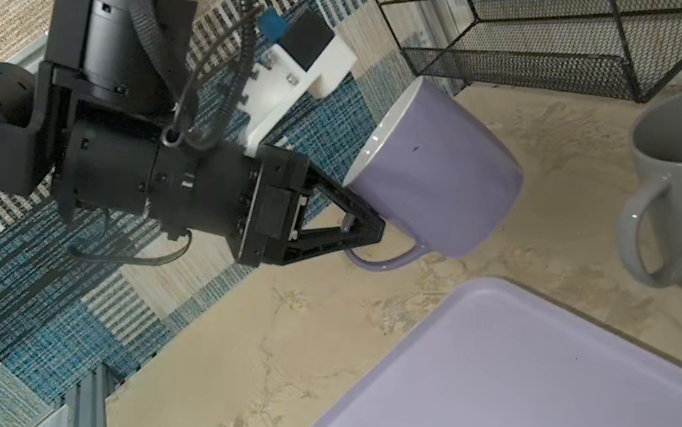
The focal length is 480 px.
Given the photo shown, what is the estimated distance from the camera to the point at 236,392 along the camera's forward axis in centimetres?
52.2

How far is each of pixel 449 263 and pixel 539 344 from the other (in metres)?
0.132

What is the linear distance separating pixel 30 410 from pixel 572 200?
2.541 ft

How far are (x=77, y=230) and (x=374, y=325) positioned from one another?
43.9cm

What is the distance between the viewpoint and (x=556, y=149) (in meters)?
0.578

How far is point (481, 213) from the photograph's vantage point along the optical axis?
31.1 cm

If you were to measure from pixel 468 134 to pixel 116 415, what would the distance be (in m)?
0.548

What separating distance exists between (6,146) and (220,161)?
112 mm

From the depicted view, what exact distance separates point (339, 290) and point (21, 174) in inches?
15.54

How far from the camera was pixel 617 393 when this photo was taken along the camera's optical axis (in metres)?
0.354

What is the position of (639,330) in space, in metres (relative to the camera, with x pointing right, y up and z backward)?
(0.207, -0.078, -0.384)

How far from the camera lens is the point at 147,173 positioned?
0.844ft

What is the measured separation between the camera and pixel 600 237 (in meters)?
0.461

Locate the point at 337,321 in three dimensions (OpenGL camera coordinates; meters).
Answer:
(-0.008, -0.111, -0.535)

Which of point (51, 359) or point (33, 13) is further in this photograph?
point (51, 359)

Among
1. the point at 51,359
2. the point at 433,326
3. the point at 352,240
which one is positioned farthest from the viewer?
the point at 51,359

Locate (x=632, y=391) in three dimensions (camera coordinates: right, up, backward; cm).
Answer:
(18.6, -10.9, -35.3)

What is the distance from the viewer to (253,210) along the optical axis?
262 mm

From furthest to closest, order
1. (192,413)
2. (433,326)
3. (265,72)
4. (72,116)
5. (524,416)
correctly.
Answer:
(192,413), (433,326), (524,416), (265,72), (72,116)

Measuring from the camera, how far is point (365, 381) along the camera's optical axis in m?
0.444

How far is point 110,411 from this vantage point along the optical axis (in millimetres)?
606

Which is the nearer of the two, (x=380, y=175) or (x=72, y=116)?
(x=72, y=116)

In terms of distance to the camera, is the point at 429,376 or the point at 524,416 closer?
the point at 524,416
